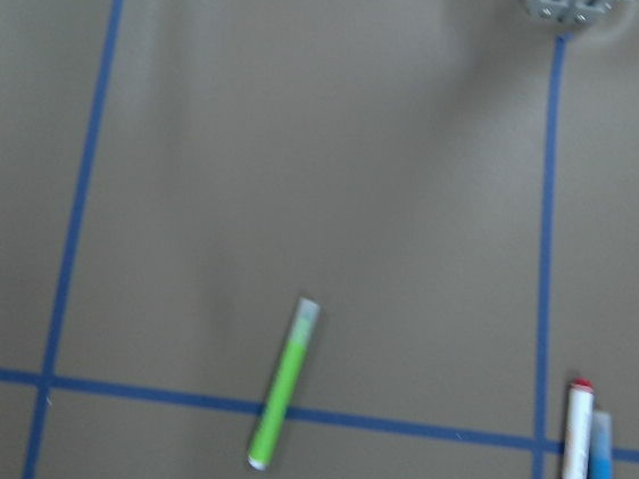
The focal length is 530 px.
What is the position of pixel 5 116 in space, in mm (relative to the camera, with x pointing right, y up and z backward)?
(-269, 105, -452)

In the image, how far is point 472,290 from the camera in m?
0.448

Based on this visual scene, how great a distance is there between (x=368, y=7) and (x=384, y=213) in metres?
0.191

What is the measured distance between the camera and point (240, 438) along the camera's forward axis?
426 millimetres

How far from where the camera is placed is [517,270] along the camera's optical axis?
0.452 m

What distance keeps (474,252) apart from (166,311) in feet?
0.866

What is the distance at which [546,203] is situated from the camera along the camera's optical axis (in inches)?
18.12

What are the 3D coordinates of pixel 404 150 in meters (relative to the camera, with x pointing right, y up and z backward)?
(0.074, 0.078, -0.462)

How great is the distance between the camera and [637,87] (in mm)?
478

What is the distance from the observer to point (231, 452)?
42.4 cm

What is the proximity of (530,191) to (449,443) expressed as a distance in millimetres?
225

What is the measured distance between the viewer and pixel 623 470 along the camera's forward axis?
434mm

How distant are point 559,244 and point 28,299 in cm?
44.9

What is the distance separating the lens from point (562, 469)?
1.418ft

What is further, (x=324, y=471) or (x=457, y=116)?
(x=457, y=116)

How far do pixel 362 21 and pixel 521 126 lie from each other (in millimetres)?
172

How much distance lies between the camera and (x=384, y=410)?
43.2 cm

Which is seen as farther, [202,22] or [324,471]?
[202,22]

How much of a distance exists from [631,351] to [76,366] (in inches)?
18.17

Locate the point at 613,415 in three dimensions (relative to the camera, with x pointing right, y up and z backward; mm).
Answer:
(246, -148, -439)

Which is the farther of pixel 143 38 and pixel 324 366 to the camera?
pixel 143 38
